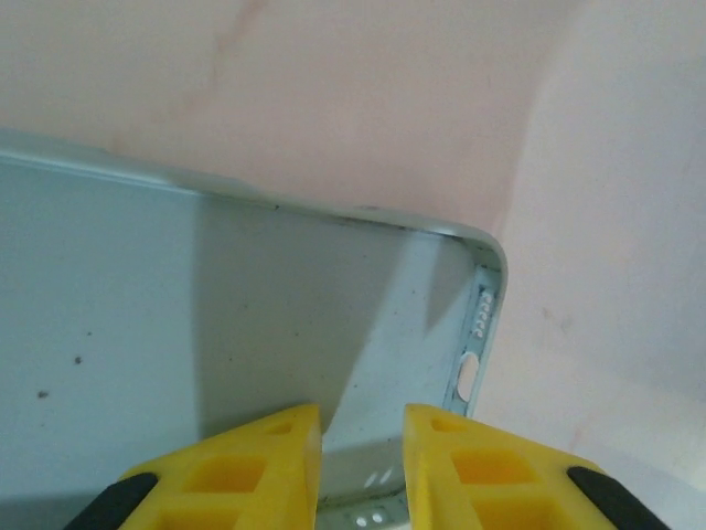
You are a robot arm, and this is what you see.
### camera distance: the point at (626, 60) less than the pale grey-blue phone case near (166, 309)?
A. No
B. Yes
A

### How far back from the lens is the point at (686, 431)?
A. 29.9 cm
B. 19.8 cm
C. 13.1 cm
B

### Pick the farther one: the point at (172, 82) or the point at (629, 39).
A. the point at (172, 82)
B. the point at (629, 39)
B

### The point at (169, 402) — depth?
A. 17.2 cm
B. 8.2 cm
B

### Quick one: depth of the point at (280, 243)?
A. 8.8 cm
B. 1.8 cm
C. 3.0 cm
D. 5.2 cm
A

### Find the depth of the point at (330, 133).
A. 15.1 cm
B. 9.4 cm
B

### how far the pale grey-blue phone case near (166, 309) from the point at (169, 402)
1.8 cm.

